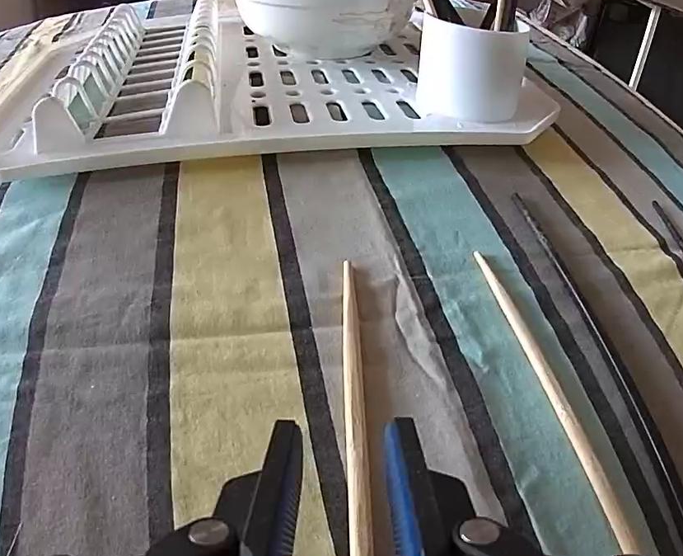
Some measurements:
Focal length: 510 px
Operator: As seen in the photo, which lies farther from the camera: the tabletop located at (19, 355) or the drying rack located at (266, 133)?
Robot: drying rack
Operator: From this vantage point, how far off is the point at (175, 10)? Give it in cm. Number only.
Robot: 49.4
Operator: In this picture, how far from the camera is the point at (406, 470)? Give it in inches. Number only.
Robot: 3.7
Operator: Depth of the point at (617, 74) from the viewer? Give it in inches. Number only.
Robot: 55.7
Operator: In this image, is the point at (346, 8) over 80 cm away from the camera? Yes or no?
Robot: No.
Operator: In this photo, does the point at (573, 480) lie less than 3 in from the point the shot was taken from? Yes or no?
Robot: No.
